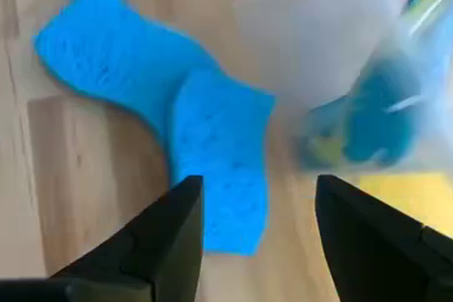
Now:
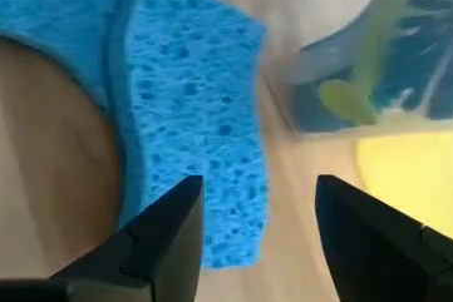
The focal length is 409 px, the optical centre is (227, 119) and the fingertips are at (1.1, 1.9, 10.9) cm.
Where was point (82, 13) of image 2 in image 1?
[158, 90]
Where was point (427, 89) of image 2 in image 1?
[380, 145]
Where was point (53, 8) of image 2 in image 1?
[141, 88]
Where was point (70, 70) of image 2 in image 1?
[148, 124]
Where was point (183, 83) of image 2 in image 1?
[209, 135]
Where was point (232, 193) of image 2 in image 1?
[240, 205]
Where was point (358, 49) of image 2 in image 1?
[338, 115]
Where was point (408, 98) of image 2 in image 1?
[367, 150]
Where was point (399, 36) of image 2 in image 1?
[361, 110]
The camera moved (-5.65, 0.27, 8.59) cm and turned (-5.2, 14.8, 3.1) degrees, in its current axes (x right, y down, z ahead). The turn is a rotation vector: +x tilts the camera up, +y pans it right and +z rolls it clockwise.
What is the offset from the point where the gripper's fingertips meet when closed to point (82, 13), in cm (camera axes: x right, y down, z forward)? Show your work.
In image 1: (158, 90)
Lens distortion: small
With the camera's turn undone = (158, 90) rotated by (5.2, -14.8, -3.1) degrees = (37, 55)
Parallax in x = 37 - 82 = -45 px
Pixels from centre = 37 - 227 = -190 px
Depth = (focal length * move right - pixels from centre * move ahead) / parallax = (409 * (-5.65) - (-190) * 8.59) / (-45) = (-2310.85 - (-1632.1)) / (-45) = -678.75 / (-45) = 15.1 cm
Right of the camera = (x - centre x) * depth / focal length = (82 - 227) * 15.1 / 409 = -5.4 cm
Down from the camera = (y - centre y) * depth / focal length = (13 - 119) * 15.1 / 409 = -3.9 cm
Offset = (right, down, depth) - fingertips = (-5.4, -3.9, 15.1) - (1.1, 1.9, 10.9) = (-6.5, -5.8, 4.2) cm
If I closed now, would that point be between the fingertips? no
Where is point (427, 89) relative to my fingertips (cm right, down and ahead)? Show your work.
In image 1: (380, 145)
Lens distortion: small
With the camera's turn undone = (380, 145) rotated by (5.2, -14.8, -3.1) degrees = (268, 102)
Parallax in x = 268 - 427 = -159 px
Pixels from centre = 268 - 227 = 41 px
Depth = (focal length * move right - pixels from centre * move ahead) / parallax = (409 * (-5.65) - 41 * 8.59) / (-159) = (-2310.85 - 352.19) / (-159) = -2663.04 / (-159) = 16.7 cm
Right of the camera = (x - centre x) * depth / focal length = (427 - 227) * 16.7 / 409 = 8.2 cm
Down from the camera = (y - centre y) * depth / focal length = (89 - 119) * 16.7 / 409 = -1.2 cm
Offset = (right, down, depth) - fingertips = (8.2, -1.2, 16.7) - (1.1, 1.9, 10.9) = (7.1, -3.1, 5.8) cm
If I closed now, would that point be between the fingertips? no
